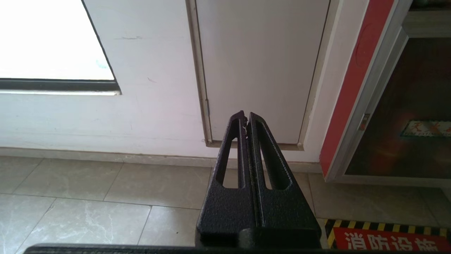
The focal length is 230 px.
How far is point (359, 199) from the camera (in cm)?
123.9
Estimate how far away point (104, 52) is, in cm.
103.2
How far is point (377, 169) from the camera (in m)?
1.08
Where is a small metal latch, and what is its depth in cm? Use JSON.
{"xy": [365, 117], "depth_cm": 89.2}
